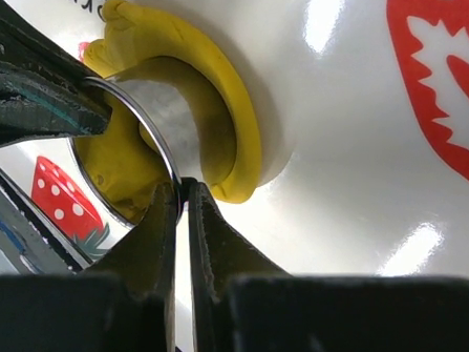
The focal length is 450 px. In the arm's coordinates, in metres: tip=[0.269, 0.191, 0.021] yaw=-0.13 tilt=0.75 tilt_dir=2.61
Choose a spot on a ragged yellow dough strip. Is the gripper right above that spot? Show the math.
Ragged yellow dough strip: at (145, 33)
Going straight down, the gripper lands at: (218, 167)
Gap right in the picture ≈ -0.034 m
Gap up in the picture ≈ 0.040 m
Picture right, in the arm's axes = (cos(yaw), sin(yaw)) = (cos(-0.13), sin(-0.13)) = (0.992, -0.130)
Picture up, in the arm's axes = (-sin(yaw), cos(yaw)) = (0.130, 0.992)
Move = gap right × picture right + gap up × picture up = -0.034 × (0.992, -0.130) + 0.040 × (0.130, 0.992) = (-0.029, 0.044) m
Goal = tip + move = (0.269, 0.191) + (-0.029, 0.044) = (0.240, 0.235) m
Length of the move = √((-0.029)² + 0.044²) = 0.053 m
Lined up (within 0.02 m)? 0.053 ≥ 0.02, so no
